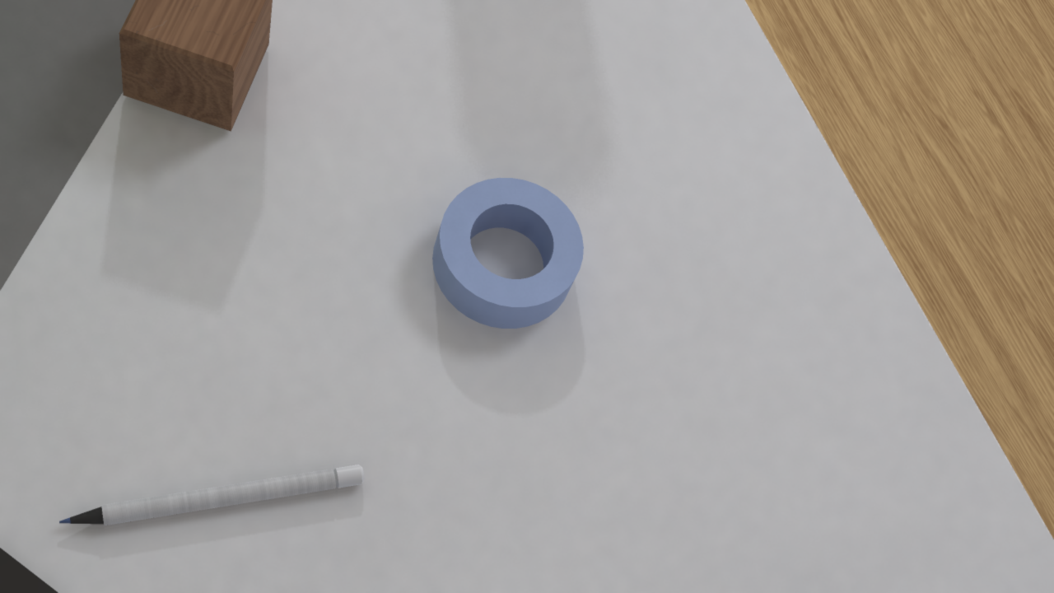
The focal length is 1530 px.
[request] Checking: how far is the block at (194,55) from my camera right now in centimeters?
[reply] Around 55.5 centimetres.
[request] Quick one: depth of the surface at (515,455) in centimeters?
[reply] Around 55.8 centimetres.
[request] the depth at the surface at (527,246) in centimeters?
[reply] Around 59.7 centimetres.
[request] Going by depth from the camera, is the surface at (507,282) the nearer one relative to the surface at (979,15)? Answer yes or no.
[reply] Yes.
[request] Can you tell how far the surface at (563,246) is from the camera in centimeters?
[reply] Around 57.8 centimetres.
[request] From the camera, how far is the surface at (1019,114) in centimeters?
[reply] Around 162.3 centimetres.
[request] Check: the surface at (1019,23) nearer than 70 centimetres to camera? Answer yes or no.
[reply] No.
